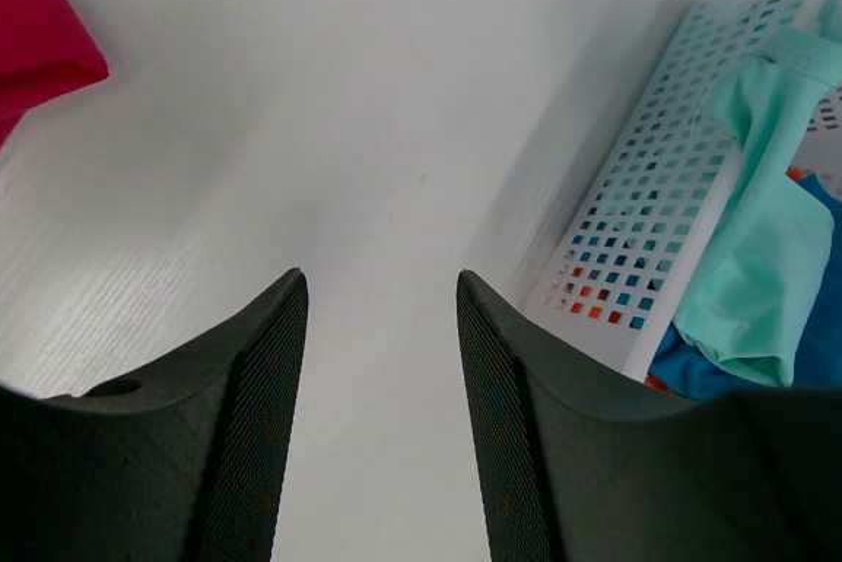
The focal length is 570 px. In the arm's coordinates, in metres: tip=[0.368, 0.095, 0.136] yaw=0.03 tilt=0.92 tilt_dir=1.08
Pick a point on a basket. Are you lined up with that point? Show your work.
Basket: at (615, 278)
Spot straight below the gripper: (234, 225)
Offset right in the image ≈ 0.184 m
Offset up in the image ≈ -0.034 m
Image right, in the arm's axes = (cos(yaw), sin(yaw)) = (cos(0.03), sin(0.03)) = (1.000, 0.030)
Image up, in the arm's axes = (-sin(yaw), cos(yaw)) = (-0.030, 1.000)
Move = offset right × image right + offset up × image up = 0.184 × (1.000, 0.030) + (-0.034) × (-0.030, 1.000) = (0.185, -0.028) m
Target = tip + move = (0.368, 0.095) + (0.185, -0.028) = (0.553, 0.067) m
Length of the move = √(0.185² + (-0.028)²) = 0.187 m
Lined up (within 0.02 m)? 0.187 ≥ 0.02, so no
